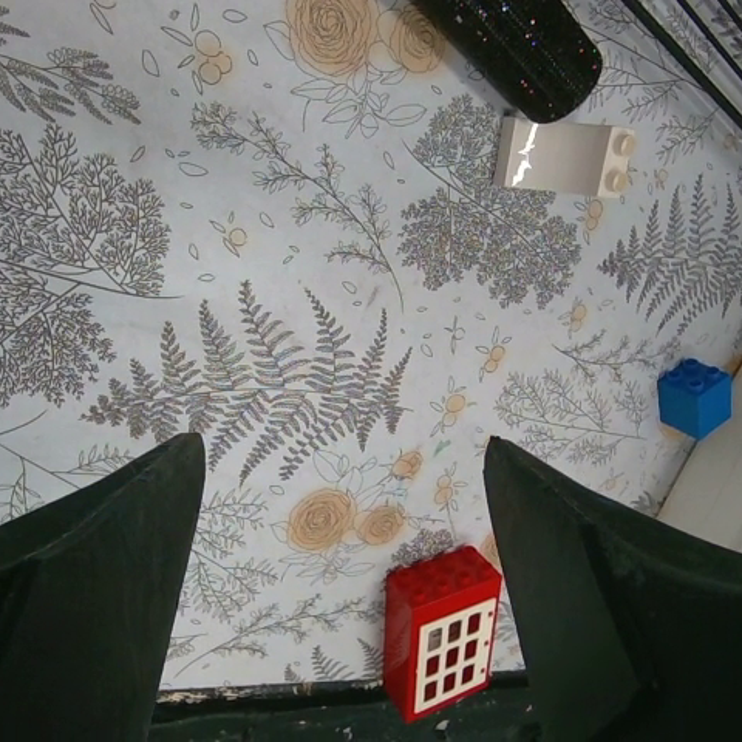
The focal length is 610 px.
Please estimate the real-world length of the red block at column 442, row 602, taking its longest visible dimension. [cm] Use a full sentence.
Answer:
The length of the red block at column 442, row 602 is about 10.2 cm.
10 cm wide hole, the red block at column 442, row 602 pass or not
Answer yes or no.
Answer:
Yes.
At what distance from the camera does the red block at column 442, row 602 appear? [cm] Use a full sentence.
Answer:
The estimated depth of the red block at column 442, row 602 from the camera is 35.1 cm.
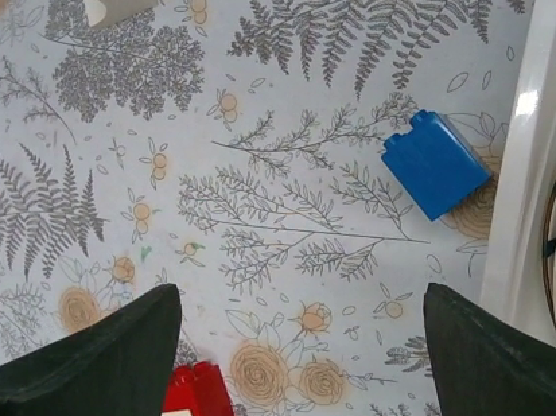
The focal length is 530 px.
5 cm wide hole, the blue block pass or not
Answer yes or no.
Answer:
Yes.
At what distance from the camera does the blue block appear? [cm] Use a full sentence.
Answer:
The estimated depth of the blue block from the camera is 23.3 cm.
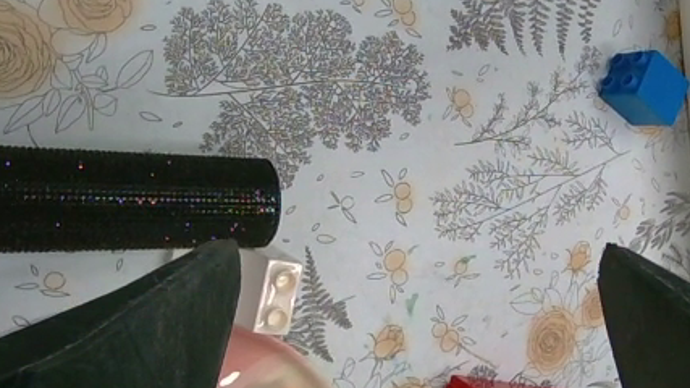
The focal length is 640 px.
At what distance from the camera does the blue block appear? [cm] Use a full sentence.
Answer:
The estimated depth of the blue block from the camera is 37.5 cm.
